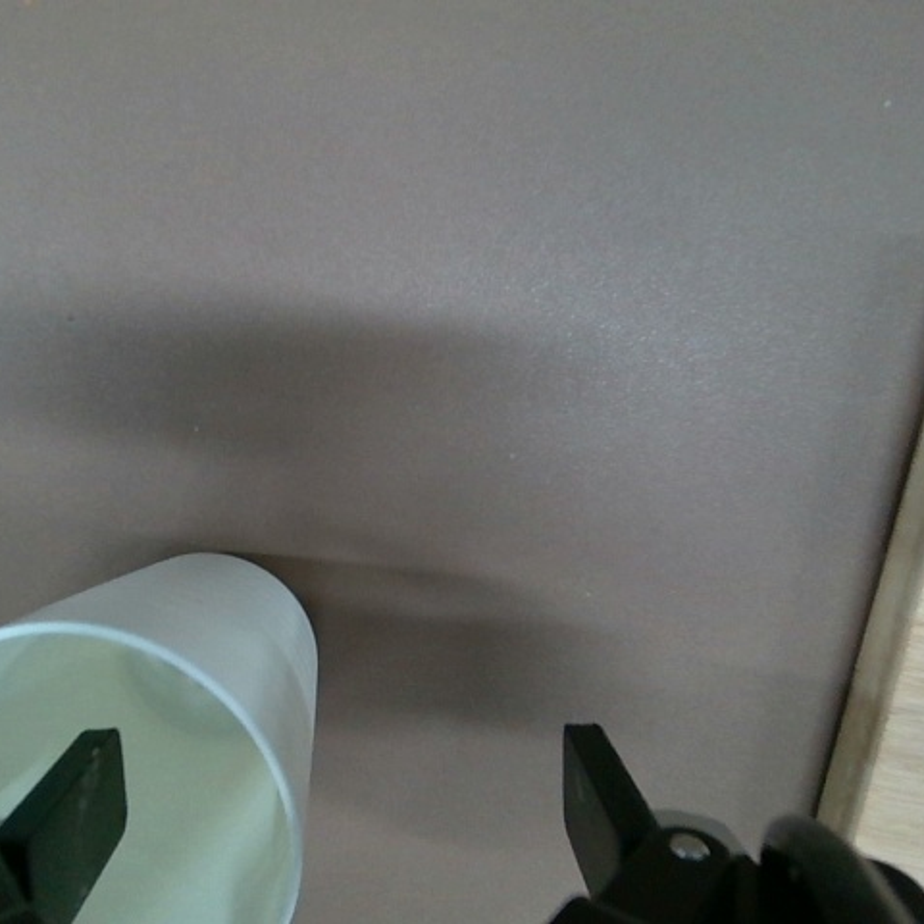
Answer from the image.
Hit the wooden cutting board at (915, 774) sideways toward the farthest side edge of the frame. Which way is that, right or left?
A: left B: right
A
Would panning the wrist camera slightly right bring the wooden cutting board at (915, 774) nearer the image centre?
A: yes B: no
A
